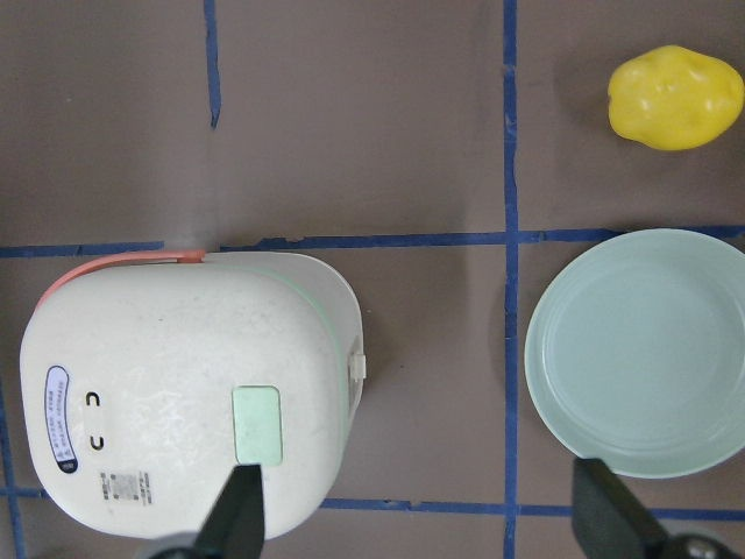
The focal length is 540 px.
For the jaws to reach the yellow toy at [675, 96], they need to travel 195 mm to the right, 165 mm up and 225 mm forward.
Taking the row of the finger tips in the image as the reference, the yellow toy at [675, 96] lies above it.
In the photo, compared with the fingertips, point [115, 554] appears lower.
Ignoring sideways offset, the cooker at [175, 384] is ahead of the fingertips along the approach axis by 133 mm.
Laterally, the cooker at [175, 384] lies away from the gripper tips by 121 mm to the left.
